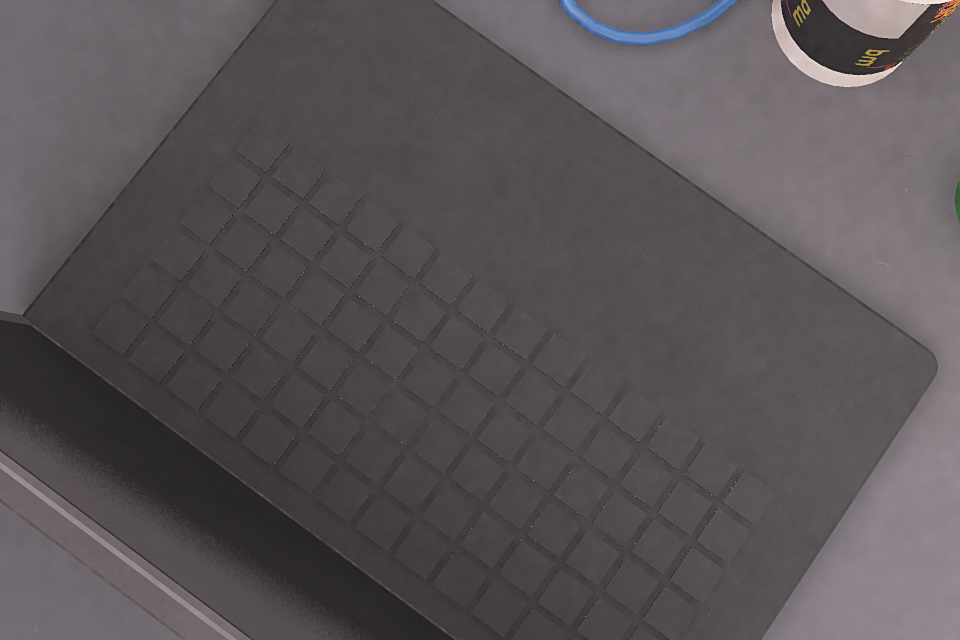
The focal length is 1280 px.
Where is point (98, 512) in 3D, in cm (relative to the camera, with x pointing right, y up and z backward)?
(-10.0, -5.1, -33.7)

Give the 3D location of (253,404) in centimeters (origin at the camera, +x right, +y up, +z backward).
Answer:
(-9.1, -3.4, -51.8)

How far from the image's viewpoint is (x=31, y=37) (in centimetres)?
55.2

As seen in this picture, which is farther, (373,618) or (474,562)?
(474,562)

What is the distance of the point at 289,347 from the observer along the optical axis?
1.712ft

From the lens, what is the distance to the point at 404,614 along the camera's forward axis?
479 millimetres

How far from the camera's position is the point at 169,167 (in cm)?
53.3

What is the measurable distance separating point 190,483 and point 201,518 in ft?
0.12

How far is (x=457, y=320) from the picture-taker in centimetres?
52.6

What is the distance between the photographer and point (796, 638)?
1.719 ft

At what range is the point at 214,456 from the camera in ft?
1.69

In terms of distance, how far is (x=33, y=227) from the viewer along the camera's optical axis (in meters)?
0.54

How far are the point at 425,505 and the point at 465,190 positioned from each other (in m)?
0.13

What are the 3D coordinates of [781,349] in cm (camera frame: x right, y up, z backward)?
(12.5, -1.2, -53.1)

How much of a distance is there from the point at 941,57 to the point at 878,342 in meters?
0.14

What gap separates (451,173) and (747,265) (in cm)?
13.0

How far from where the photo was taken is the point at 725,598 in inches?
20.22

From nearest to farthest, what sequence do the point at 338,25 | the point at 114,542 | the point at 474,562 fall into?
the point at 114,542 → the point at 474,562 → the point at 338,25

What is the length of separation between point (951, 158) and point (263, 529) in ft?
1.10

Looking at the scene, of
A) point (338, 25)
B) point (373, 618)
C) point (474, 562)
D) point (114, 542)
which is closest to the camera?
point (114, 542)

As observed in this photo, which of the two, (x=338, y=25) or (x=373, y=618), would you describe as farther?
(x=338, y=25)

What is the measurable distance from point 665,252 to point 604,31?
0.10 m
